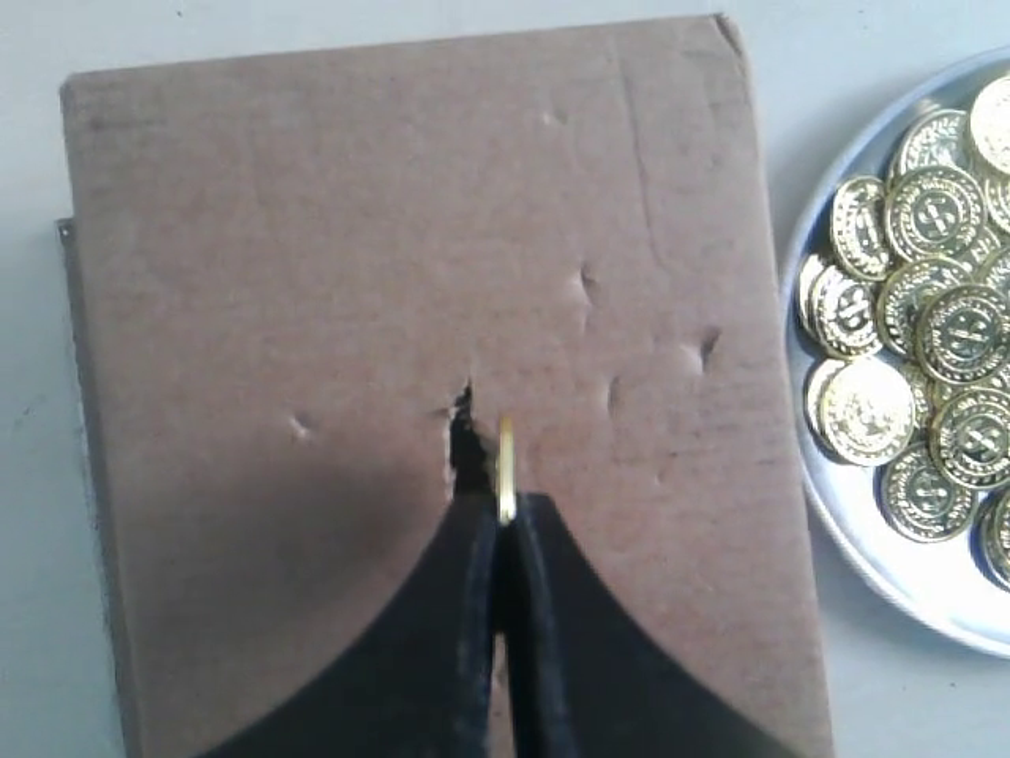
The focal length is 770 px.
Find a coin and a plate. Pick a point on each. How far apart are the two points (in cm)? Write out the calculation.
Coin: at (931, 509), depth ~ 26.3 cm
Plate: at (938, 583), depth ~ 26.3 cm
Difference across the image ~ 2.5 cm
Depth difference = 26.3 - 26.3 = 0.0 cm
Total distance = sqrt(difference across the image**2 + depth difference**2) = sqrt(2.5**2 + 0.0**2) = 2.5 cm
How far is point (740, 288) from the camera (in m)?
0.155
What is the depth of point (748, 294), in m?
0.155
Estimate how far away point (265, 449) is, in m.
0.149
